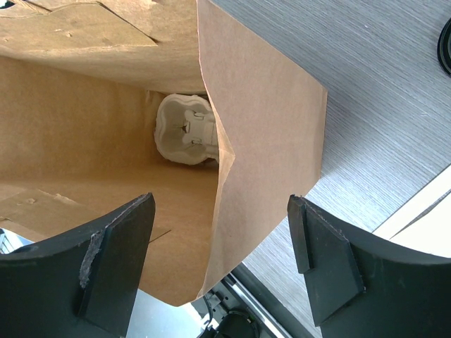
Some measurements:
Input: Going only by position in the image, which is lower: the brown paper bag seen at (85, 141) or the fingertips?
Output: The fingertips
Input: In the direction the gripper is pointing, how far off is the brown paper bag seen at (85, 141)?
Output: 17.4 cm
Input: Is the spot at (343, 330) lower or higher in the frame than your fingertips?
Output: Lower
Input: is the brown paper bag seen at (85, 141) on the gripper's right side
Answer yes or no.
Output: No
